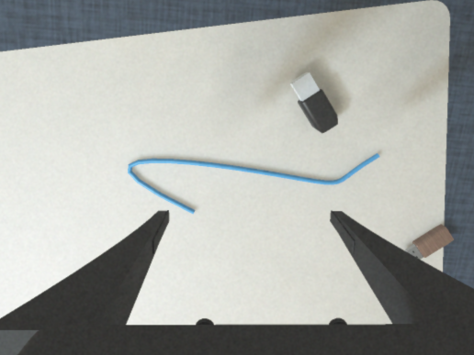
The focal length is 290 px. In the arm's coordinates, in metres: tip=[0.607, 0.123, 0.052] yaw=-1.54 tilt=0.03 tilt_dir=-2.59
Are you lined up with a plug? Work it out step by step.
Plug: pixel (314, 104)
Where the gripper would land: (244, 174)
Error right in the image ≈ 0.050 m
Error up in the image ≈ 0.060 m
Image right, in the arm's axes = (cos(yaw), sin(yaw)) = (cos(-1.54), sin(-1.54)) = (0.031, -1.000)
Image up, in the arm's axes = (-sin(yaw), cos(yaw)) = (1.000, 0.031)
Move = error right * image right + error up * image up = 0.050 * (0.031, -1.000) + 0.060 * (1.000, 0.031) = (0.062, -0.048) m
New position = tip + move = (0.607, 0.123) + (0.062, -0.048) = (0.669, 0.075) m
Length of the move = sqrt(0.062^2 + (-0.048)^2) = 0.078 m
Lined up (within 0.02 m)? 0.078 >= 0.02, so no
